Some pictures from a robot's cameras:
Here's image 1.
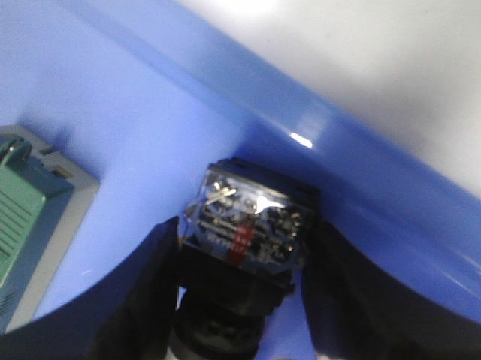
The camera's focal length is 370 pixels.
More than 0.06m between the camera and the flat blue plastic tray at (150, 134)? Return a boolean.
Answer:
true
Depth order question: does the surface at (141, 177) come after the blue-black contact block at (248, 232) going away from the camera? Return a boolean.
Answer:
true
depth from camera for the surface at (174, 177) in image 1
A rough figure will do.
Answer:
Approximately 0.14m.
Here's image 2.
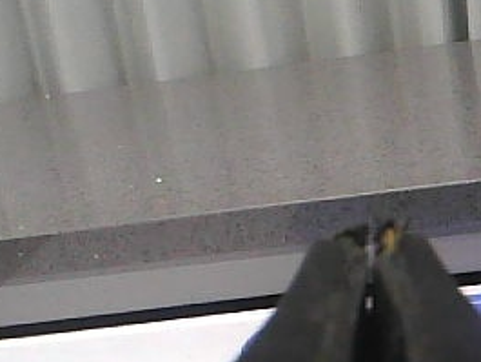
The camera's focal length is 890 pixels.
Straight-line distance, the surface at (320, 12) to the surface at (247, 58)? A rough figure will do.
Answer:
Best guess: 0.13m.
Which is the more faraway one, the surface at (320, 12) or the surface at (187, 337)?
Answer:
The surface at (320, 12) is further away.
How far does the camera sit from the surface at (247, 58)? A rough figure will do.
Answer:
It's roughly 1.35m from the lens.
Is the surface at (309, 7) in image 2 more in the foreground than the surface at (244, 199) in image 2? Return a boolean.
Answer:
false
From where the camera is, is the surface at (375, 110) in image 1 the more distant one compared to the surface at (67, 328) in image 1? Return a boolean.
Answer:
true
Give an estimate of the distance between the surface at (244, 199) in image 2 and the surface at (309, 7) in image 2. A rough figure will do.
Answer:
The distance is about 0.60m.
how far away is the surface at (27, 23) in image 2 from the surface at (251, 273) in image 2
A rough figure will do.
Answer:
About 0.77m apart.
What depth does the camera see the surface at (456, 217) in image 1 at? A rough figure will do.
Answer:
Estimated at 0.09m.
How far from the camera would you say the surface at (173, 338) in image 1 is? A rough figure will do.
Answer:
It's roughly 0.11m from the lens.
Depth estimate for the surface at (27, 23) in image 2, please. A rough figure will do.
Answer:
Roughly 1.42m.
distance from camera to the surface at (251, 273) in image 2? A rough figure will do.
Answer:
The surface at (251, 273) in image 2 sits about 0.81m away.
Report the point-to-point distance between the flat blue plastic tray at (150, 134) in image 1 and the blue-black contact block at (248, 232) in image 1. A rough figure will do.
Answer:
It comes to 0.06m.
